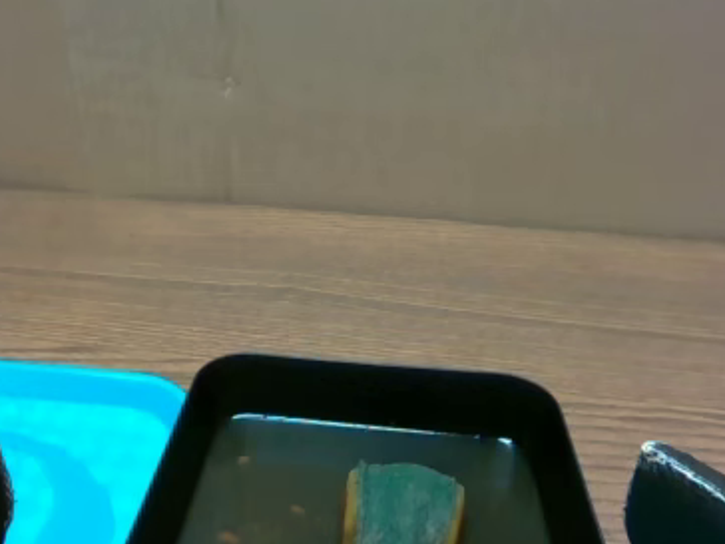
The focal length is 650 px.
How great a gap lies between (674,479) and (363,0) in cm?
52.1

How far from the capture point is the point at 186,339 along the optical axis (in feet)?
1.43

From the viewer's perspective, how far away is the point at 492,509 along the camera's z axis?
322 mm

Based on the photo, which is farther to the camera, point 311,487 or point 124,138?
point 124,138

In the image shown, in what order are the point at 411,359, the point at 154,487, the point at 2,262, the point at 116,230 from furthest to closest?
the point at 116,230 → the point at 2,262 → the point at 411,359 → the point at 154,487

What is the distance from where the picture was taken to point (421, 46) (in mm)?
556

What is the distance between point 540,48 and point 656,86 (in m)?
0.10

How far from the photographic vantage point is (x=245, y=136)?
1.998ft

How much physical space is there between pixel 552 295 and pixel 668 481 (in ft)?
1.44

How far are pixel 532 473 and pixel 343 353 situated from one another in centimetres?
14.4

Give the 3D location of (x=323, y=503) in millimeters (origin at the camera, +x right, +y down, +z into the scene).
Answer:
(-20, 112, 318)

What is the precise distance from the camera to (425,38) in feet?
1.81

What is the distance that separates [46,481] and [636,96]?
0.53m

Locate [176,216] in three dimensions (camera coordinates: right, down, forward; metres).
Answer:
(-0.180, -0.054, 0.609)

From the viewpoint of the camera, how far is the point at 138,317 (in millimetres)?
455

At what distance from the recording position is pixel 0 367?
37.4 cm

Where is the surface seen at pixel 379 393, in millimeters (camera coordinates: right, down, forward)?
(8, 65, 356)

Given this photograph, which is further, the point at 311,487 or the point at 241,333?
the point at 241,333

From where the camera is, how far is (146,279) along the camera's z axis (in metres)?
0.50

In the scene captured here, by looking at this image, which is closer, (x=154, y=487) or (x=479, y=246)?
(x=154, y=487)

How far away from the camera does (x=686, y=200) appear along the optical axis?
24.05 inches

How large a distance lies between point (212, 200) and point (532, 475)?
1.400 ft

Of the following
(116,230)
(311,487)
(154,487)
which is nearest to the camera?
(154,487)
